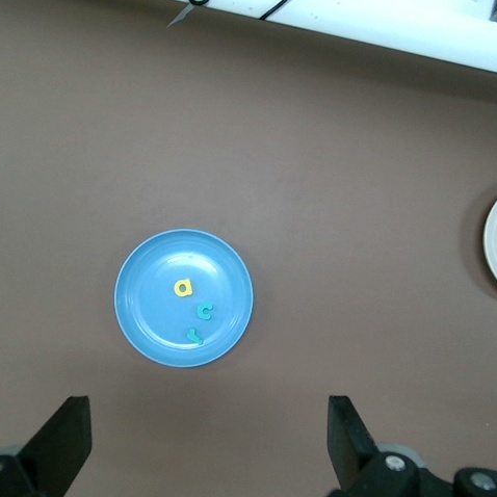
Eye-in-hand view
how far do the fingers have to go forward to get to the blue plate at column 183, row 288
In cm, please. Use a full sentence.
The gripper's remaining advance to be level with the blue plate is 42.8 cm.
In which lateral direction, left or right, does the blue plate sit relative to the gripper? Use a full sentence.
Compared with the jaws, the blue plate is off to the left.
